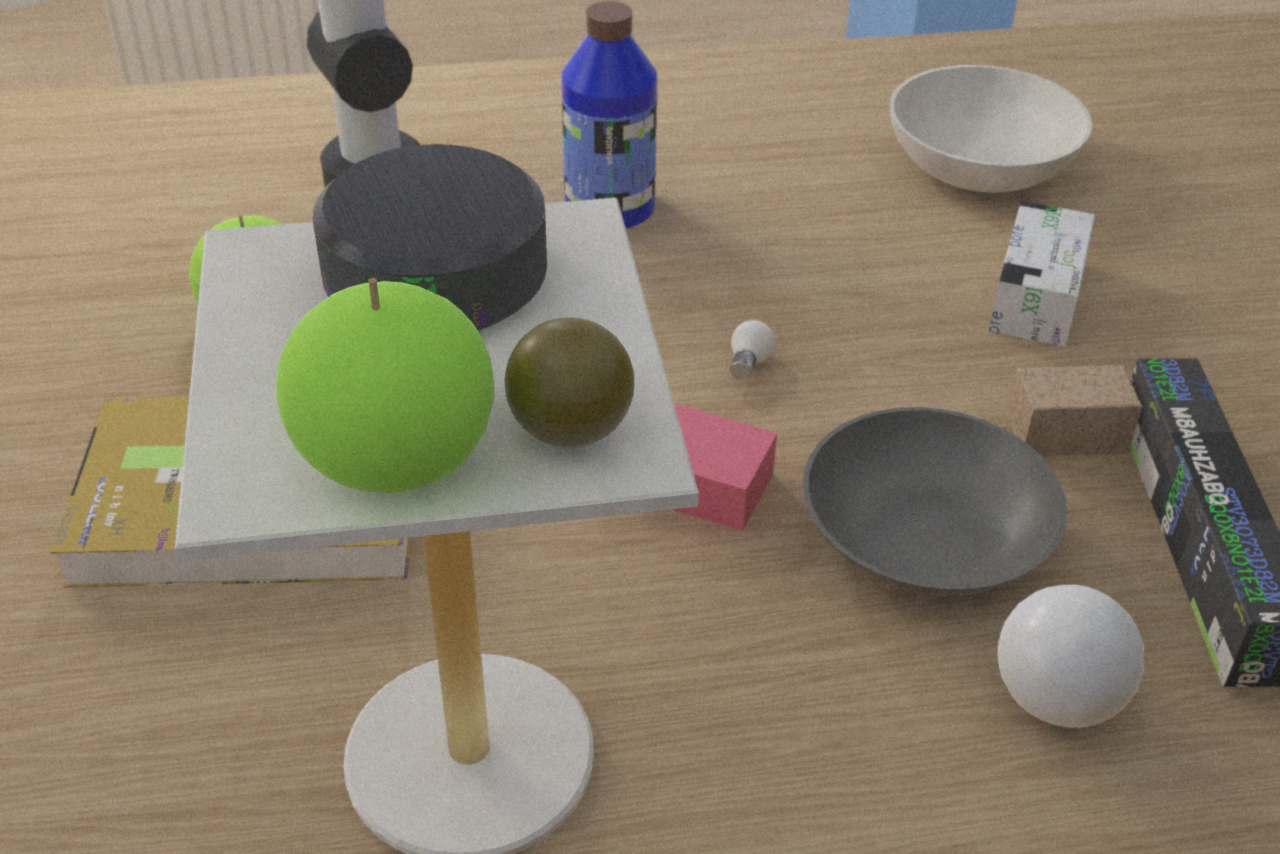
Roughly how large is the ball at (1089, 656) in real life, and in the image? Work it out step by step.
Real span ≈ 6.5 cm
Edge pixels: (998, 656), (1143, 656)
Apparent span = 1143 - 998 = 145 px
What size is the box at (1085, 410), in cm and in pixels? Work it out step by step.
Real span ≈ 7.4 cm
Edge pixels: (1007, 412), (1140, 409)
Apparent span = sqrt((1140 - 1007)^2 + (412 - 409)^2) = 133 px
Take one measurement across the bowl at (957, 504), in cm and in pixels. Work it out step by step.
Real span ≈ 13.8 cm
Edge pixels: (803, 487), (1066, 516)
Apparent span = sqrt((1066 - 803)^2 + (516 - 487)^2) = 265 px
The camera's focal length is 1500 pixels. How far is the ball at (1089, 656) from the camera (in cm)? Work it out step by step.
Distance = focal length * real span / apparent span = 1500 * 6.5 / 145 = 67.2 cm
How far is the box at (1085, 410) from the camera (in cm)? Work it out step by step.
Distance = focal length * real span / apparent span = 1500 * 7.4 / 133 = 83.5 cm
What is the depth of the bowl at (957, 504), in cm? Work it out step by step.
Distance = focal length * real span / apparent span = 1500 * 13.8 / 265 = 78.1 cm
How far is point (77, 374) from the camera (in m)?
0.91
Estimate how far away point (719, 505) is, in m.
0.81
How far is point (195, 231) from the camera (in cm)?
102.6
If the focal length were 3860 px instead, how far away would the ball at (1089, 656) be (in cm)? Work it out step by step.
Distance = focal length * real span / apparent span = 3860 * 6.5 / 145 = 173.0 cm
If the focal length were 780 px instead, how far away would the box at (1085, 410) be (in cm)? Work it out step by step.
Distance = focal length * real span / apparent span = 780 * 7.4 / 133 = 43.4 cm
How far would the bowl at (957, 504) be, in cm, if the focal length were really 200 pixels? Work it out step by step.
Distance = focal length * real span / apparent span = 200 * 13.8 / 265 = 10.4 cm
